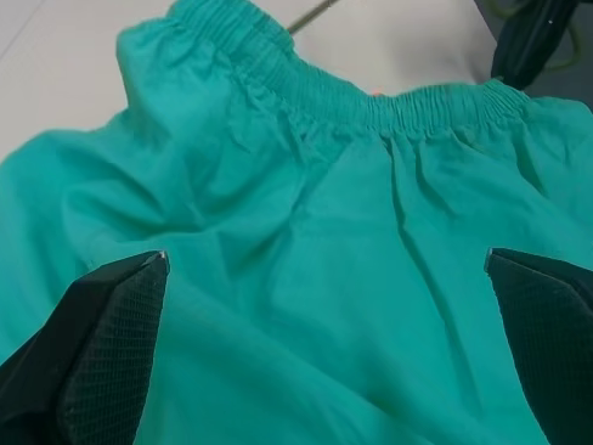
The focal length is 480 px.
From the camera's point of view, is the spot at pixel x=367, y=210 or the spot at pixel x=440, y=358 farther away?
Options: the spot at pixel x=440, y=358 | the spot at pixel x=367, y=210
the spot at pixel x=367, y=210
Please compute the straight-line distance between the spot at pixel x=94, y=392 and the spot at pixel x=265, y=110.
Options: 17 cm | 35 cm
17 cm
Kindly provide the distance between the spot at pixel x=367, y=210 and the spot at pixel x=225, y=105.
Options: 4 cm | 8 cm
8 cm
What's the z-distance of the spot at pixel x=225, y=105 from the camera?
Options: 3 cm | 21 cm | 5 cm | 11 cm
21 cm
